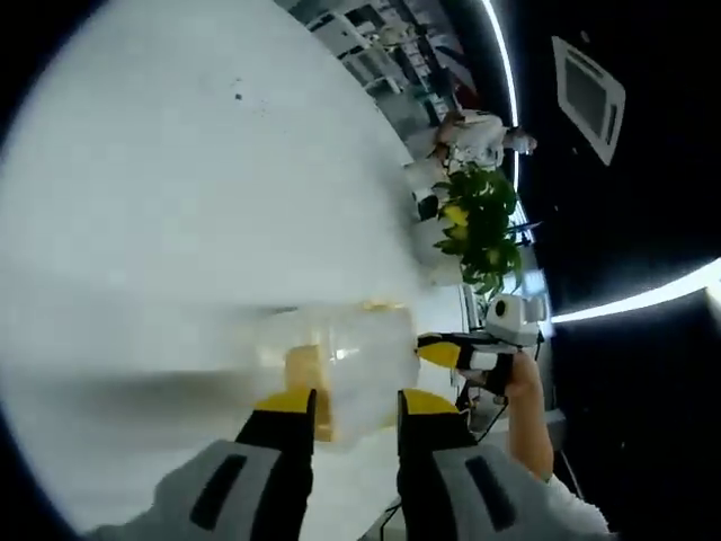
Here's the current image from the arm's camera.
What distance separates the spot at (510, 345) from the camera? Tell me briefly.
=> 244mm.
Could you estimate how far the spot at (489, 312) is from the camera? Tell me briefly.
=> Estimated at 297mm.
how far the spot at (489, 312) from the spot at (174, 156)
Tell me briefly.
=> I'd say 399mm.
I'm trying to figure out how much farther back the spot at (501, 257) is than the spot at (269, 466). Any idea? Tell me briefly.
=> I'd say 461mm.
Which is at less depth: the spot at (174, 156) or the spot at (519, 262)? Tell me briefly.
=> Closer: the spot at (174, 156)
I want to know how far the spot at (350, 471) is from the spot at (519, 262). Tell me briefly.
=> Approximately 591mm.
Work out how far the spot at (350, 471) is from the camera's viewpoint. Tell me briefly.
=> Looks like 221mm.
